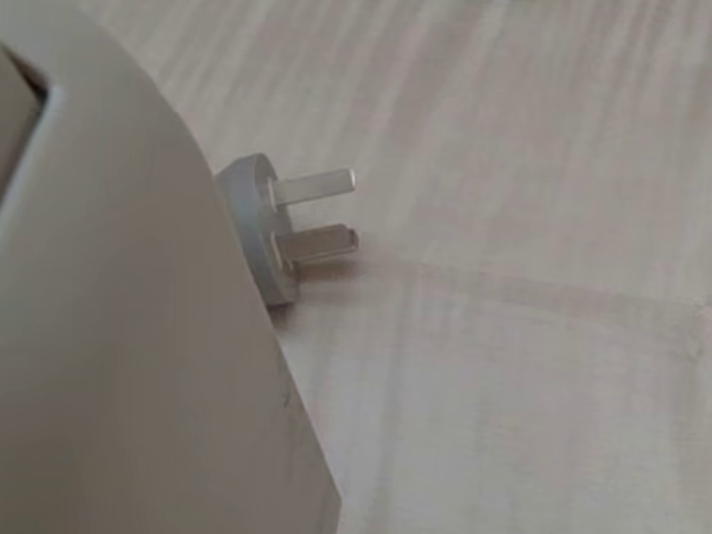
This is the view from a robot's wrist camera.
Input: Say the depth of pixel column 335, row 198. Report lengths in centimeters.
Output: About 25.1cm from the camera.
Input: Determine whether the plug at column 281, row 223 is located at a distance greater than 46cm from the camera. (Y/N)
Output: N
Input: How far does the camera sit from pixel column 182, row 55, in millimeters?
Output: Its depth is about 278mm.
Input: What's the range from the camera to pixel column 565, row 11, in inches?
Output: The depth is 10.8in.
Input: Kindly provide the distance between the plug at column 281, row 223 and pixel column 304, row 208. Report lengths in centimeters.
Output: It comes to 1.9cm.
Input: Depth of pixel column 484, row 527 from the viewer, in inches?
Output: 8.2in.
